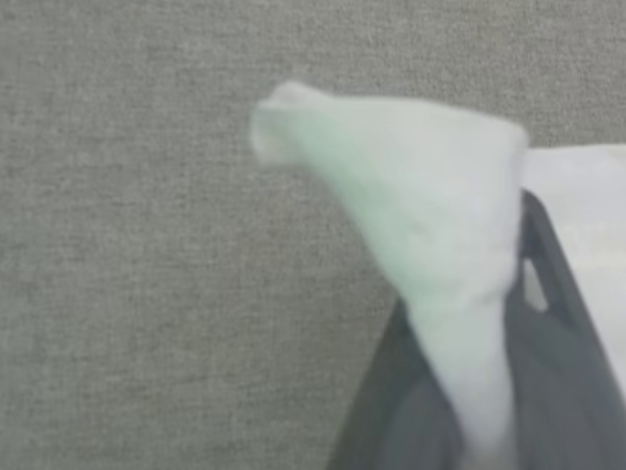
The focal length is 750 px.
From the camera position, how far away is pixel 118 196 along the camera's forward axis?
21.8cm

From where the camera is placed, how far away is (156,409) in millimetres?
201

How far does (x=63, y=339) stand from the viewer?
0.206 meters

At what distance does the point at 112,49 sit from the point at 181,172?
0.043m

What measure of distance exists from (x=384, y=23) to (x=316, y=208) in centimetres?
6.6

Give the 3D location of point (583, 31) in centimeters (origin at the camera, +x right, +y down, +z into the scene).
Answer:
(8.9, -6.9, 23.8)

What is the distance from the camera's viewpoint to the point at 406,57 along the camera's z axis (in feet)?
0.766

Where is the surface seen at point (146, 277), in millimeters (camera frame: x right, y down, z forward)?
(-41, 10, 211)

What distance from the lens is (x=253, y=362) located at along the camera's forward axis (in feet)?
0.671

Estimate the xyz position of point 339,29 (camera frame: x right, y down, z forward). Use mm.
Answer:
(7, -64, 236)

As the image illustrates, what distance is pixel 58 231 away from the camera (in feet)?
0.704

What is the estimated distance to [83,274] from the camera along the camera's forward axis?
0.693 feet

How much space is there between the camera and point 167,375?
0.203m

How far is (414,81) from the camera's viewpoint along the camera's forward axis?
0.231 meters
